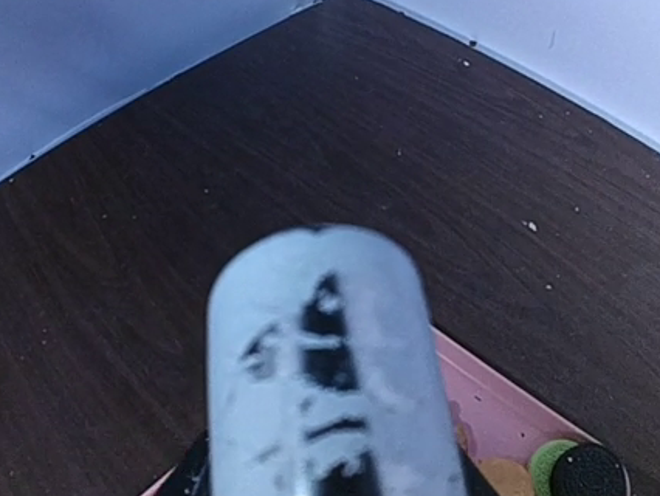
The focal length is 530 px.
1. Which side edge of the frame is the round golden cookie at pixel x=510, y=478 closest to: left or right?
Right
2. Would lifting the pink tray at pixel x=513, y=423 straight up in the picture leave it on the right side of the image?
Yes
